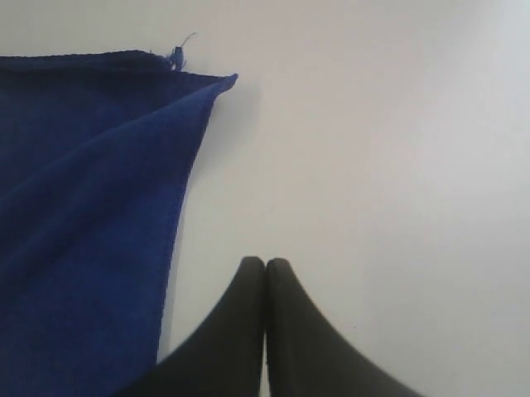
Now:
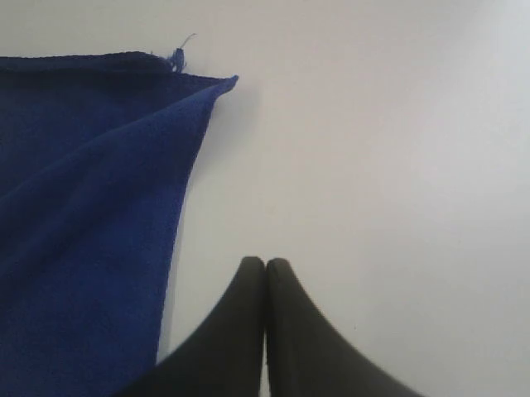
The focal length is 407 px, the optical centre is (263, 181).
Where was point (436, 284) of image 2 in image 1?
[436, 283]
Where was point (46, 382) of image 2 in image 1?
[47, 381]
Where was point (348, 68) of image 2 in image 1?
[348, 65]
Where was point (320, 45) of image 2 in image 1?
[320, 43]
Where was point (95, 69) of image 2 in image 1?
[94, 68]
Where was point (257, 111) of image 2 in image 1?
[257, 109]
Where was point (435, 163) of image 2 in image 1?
[436, 161]
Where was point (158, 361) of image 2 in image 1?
[159, 361]
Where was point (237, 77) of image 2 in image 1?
[236, 75]
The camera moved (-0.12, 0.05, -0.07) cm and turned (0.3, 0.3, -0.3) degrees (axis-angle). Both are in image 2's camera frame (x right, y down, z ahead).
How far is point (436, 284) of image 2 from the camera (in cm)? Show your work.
In image 1: (436, 283)
Lens distortion: small
With the camera's turn undone = (436, 283) rotated by (-0.3, -0.3, 0.3) degrees = (433, 286)
Parallax in x = 433 - 436 = -3 px, too small to triangulate
Depth by eye: about 20.5 cm
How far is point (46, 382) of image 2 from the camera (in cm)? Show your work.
In image 1: (47, 381)
Lens distortion: small
With the camera's turn undone = (47, 381) rotated by (-0.3, -0.3, 0.3) degrees = (43, 383)
Parallax in x = 43 - 46 = -3 px, too small to triangulate
Depth by eye: about 18.1 cm
